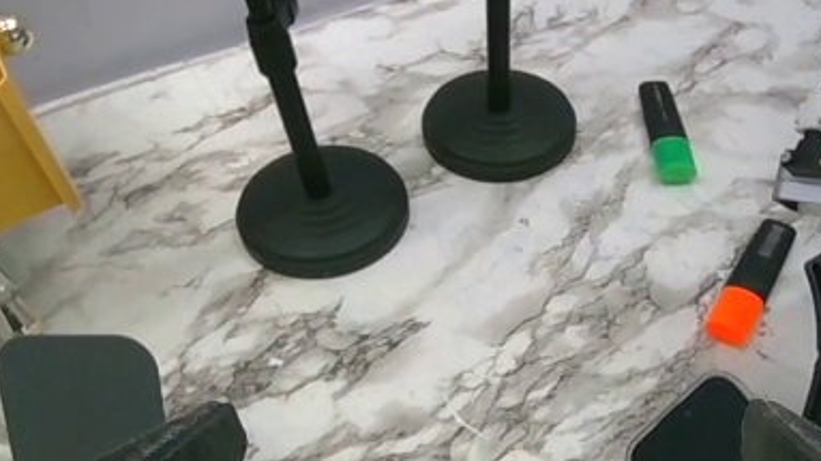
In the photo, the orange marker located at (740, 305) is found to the right of the gripper.
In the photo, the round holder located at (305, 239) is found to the left of the gripper.
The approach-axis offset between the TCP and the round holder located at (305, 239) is 294 millimeters.
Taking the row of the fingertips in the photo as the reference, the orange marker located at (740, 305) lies above it.
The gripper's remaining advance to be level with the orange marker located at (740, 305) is 245 millimeters.
